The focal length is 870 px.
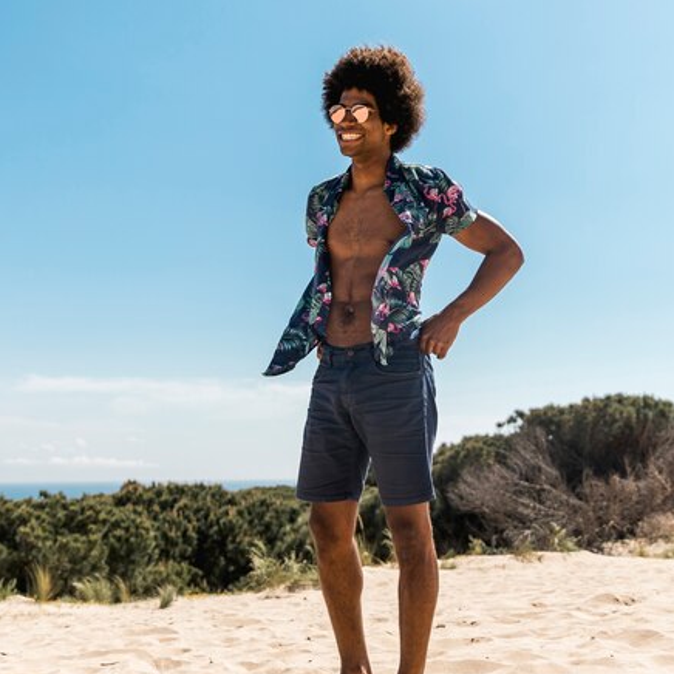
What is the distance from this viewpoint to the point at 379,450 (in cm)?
325

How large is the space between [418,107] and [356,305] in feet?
3.22

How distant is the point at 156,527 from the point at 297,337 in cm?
825

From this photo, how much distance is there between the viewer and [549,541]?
11.1m

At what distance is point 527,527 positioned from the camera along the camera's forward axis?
12.5 metres

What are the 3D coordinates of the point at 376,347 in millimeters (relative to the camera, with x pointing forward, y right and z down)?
(3270, 149, 37)

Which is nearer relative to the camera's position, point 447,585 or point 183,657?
point 183,657

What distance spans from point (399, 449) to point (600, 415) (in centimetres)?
1180

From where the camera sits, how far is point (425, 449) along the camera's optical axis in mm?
3242

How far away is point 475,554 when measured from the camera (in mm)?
10686

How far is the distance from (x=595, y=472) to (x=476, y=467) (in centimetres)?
186

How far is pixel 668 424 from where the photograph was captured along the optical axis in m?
13.9

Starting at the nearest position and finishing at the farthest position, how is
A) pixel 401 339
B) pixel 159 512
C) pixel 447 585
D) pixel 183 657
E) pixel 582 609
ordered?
1. pixel 401 339
2. pixel 183 657
3. pixel 582 609
4. pixel 447 585
5. pixel 159 512

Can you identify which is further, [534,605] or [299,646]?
[534,605]

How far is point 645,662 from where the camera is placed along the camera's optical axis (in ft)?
13.4

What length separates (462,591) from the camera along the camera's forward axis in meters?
7.12

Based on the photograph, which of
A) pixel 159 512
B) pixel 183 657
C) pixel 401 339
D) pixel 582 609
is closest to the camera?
pixel 401 339

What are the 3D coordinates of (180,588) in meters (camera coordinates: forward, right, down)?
(9.59, -1.71, 2.74)

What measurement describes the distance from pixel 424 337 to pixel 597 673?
6.01ft

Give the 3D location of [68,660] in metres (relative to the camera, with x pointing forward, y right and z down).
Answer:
(4.93, -1.50, 1.81)

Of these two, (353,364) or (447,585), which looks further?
(447,585)

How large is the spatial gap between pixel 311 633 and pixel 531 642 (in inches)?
62.0

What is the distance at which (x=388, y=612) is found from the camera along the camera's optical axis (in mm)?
6424
